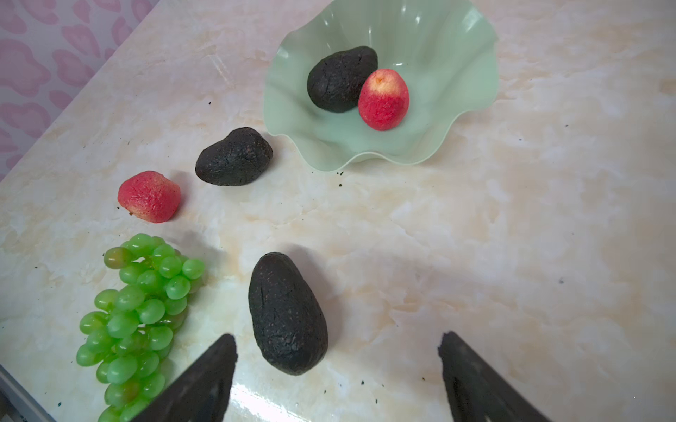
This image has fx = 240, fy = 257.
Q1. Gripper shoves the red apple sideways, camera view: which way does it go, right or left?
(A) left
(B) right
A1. B

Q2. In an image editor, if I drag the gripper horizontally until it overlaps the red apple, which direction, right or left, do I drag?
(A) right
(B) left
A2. A

